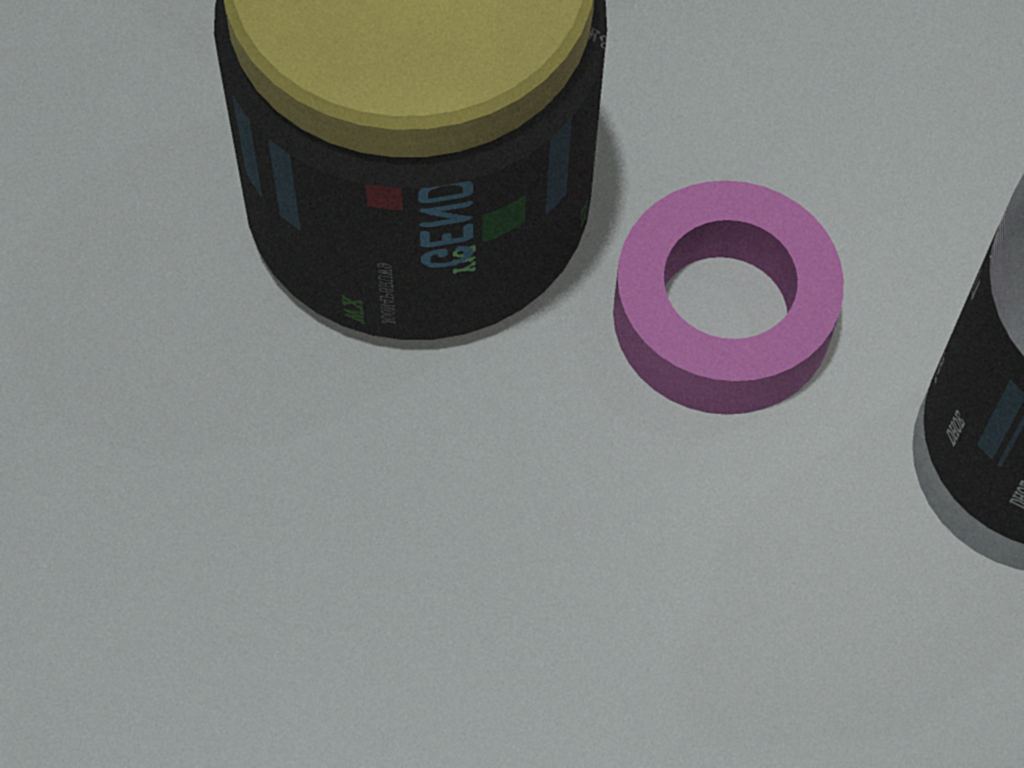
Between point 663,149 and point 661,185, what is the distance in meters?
0.011

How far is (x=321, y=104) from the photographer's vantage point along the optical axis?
46.1 cm

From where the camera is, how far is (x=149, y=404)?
539 millimetres

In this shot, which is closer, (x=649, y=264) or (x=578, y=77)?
(x=578, y=77)

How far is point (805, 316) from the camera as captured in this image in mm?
531

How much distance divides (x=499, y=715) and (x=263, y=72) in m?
0.154

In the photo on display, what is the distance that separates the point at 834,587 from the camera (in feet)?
1.713

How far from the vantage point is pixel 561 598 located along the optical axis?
520 millimetres

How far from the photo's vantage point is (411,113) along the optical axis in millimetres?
460

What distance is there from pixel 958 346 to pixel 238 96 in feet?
0.540

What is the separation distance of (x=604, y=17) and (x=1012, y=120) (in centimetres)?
13.7

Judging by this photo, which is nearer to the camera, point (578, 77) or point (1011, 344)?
point (1011, 344)

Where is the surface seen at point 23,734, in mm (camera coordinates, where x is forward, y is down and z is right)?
(504, 79, -110)

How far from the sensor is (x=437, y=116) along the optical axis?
46.0 cm

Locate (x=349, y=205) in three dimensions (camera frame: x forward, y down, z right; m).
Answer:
(0.486, -0.039, -0.035)

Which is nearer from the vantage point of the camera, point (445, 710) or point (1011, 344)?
point (1011, 344)

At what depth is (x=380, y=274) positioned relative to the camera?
512mm

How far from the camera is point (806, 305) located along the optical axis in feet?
1.746

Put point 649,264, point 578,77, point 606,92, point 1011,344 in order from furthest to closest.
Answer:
point 606,92
point 649,264
point 578,77
point 1011,344

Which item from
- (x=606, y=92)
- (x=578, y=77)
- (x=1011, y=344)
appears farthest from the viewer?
(x=606, y=92)

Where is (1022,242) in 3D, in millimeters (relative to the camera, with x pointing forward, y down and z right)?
(439, -28, 100)

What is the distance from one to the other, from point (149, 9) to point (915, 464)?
0.230m

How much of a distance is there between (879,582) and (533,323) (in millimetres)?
105
